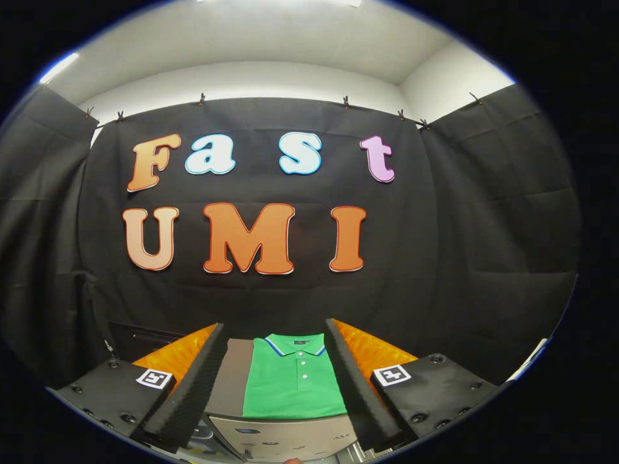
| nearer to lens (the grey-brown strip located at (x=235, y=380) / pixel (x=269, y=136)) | The grey-brown strip located at (x=235, y=380) |
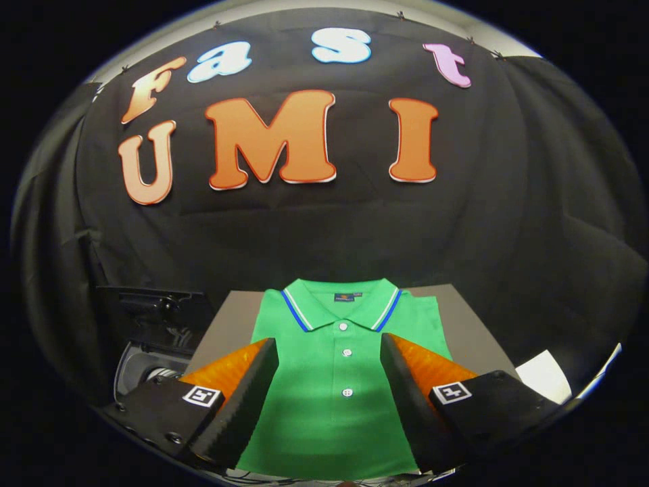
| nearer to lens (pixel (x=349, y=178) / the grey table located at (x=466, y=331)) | The grey table located at (x=466, y=331) |
